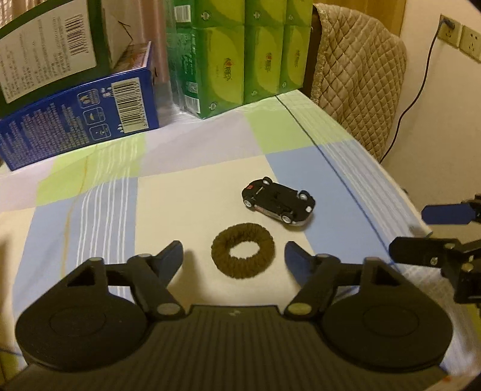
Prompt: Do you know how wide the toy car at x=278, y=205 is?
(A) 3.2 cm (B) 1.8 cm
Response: A

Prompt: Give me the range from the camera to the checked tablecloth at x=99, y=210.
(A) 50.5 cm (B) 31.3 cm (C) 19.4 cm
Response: C

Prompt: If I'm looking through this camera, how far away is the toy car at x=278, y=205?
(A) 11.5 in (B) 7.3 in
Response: B

